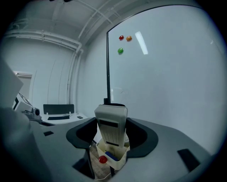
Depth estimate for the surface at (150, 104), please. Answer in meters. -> 0.141
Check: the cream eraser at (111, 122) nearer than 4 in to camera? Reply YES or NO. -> YES.
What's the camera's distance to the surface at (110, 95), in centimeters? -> 25.7
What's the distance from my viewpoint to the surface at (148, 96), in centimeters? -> 14.8
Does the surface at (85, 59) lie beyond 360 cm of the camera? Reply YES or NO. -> NO.
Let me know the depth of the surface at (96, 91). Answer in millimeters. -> 1009
